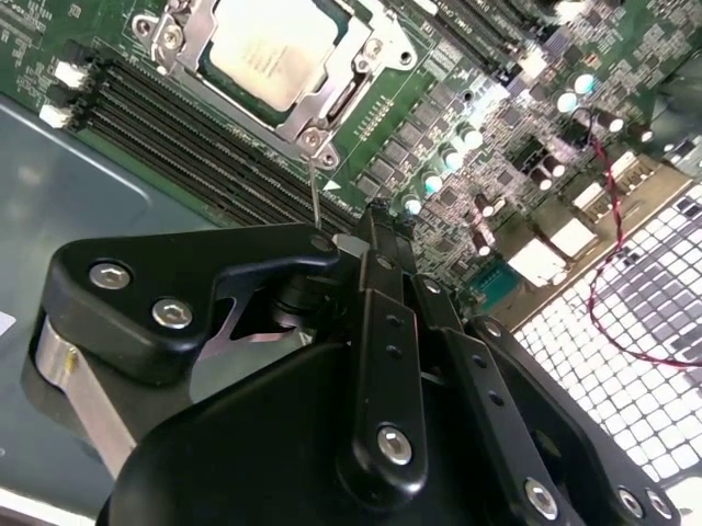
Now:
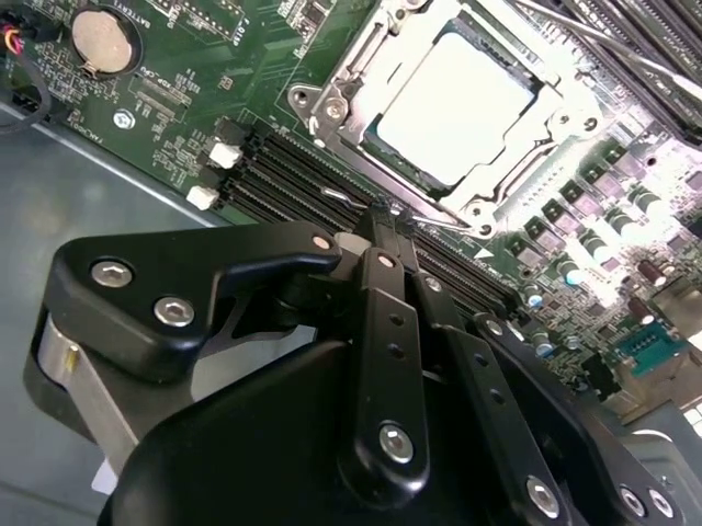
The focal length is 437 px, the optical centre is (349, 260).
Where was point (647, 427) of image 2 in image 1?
hidden
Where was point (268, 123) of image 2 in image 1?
[118, 51]
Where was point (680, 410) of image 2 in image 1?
[510, 333]
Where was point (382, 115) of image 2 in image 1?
[212, 43]
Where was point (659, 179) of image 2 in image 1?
[477, 113]
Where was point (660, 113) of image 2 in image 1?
[464, 49]
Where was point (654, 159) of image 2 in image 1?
[469, 94]
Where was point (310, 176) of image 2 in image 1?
[162, 104]
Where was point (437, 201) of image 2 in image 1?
[275, 128]
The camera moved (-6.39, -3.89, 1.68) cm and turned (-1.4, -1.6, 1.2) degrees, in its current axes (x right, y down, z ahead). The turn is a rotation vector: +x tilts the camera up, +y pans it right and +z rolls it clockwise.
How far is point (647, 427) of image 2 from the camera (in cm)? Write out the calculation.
Match in image 1: hidden, so can't triangulate
Depth by eye ≈ 20.1 cm
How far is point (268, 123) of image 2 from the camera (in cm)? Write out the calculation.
Match in image 1: (118, 51)
Lens distortion: small
Without the rotation = (118, 51) rotated by (1.4, 1.6, -1.2) degrees = (126, 46)
Disparity in x = 126 − 268 = -142 px
Pixels from centre = 126 − 349 = -223 px
Depth = (focal length × move right − pixels from centre × move ahead) / disparity = (437 × (-6.39) − (-223) × 1.68) / (-142) = (-2792.43 − (-374.64)) / (-142) = -2417.79 / (-142) = 17.0 cm
